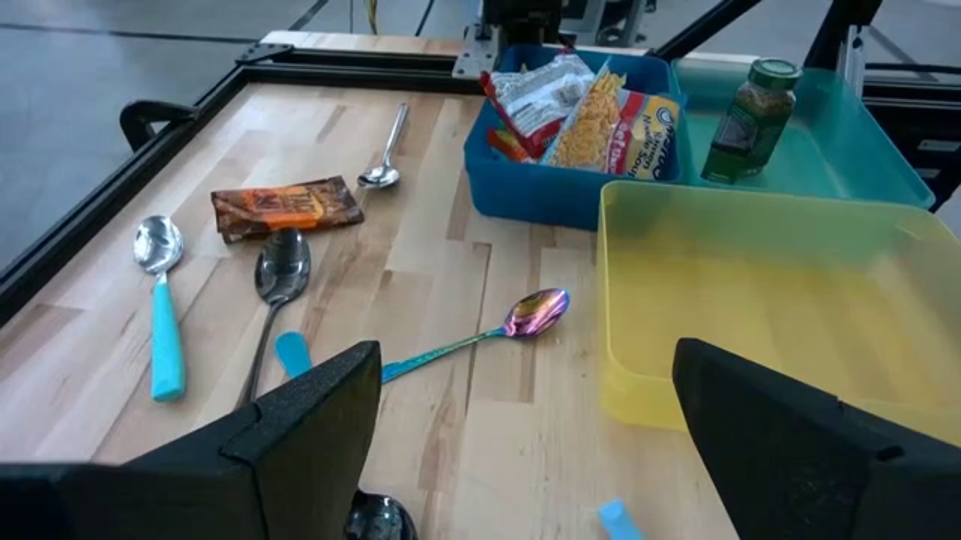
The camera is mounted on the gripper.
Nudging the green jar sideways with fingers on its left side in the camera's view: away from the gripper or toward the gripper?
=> Away from the gripper
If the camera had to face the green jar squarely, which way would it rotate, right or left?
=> Right
